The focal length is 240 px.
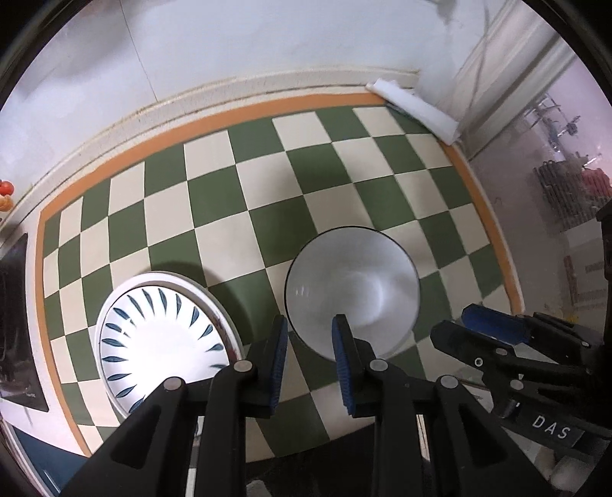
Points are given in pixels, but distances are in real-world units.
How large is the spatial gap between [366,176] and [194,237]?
25.3 cm

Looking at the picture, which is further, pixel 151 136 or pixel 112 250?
pixel 151 136

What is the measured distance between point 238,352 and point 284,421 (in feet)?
0.376

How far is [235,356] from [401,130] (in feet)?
1.425

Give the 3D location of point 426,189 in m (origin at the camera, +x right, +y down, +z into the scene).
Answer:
(0.190, -0.112, 0.330)

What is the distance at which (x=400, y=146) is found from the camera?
0.345m

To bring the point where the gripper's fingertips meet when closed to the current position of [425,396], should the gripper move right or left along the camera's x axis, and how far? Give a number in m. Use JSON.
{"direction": "right", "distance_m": 0.039}

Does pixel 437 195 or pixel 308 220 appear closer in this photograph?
pixel 308 220

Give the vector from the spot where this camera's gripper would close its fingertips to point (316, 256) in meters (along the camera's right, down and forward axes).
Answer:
(0.007, -0.037, 0.068)

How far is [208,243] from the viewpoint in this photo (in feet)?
0.905

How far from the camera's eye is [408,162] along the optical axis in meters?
0.339

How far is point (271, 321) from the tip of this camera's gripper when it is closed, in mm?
145

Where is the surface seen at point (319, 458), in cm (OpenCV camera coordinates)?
(1.4, 25.7, 22.2)

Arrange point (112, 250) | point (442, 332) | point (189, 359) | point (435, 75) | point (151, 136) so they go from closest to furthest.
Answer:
1. point (442, 332)
2. point (189, 359)
3. point (112, 250)
4. point (151, 136)
5. point (435, 75)

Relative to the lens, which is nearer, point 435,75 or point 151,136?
point 151,136

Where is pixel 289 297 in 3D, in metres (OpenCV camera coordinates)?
(-0.015, 0.030, 0.182)

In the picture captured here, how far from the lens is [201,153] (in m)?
0.304

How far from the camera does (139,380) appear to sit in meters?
0.201

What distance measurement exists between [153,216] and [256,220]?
15.3cm

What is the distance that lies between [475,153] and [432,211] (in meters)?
0.288

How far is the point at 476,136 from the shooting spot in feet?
1.251

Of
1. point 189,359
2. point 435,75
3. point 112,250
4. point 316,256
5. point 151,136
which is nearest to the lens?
point 316,256

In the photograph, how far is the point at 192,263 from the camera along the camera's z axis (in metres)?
0.268

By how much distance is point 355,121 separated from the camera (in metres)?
0.347

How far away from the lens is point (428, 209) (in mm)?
322

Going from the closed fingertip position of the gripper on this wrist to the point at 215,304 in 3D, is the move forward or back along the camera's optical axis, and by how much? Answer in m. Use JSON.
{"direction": "forward", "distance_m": 0.091}

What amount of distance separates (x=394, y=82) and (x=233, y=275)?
499 mm
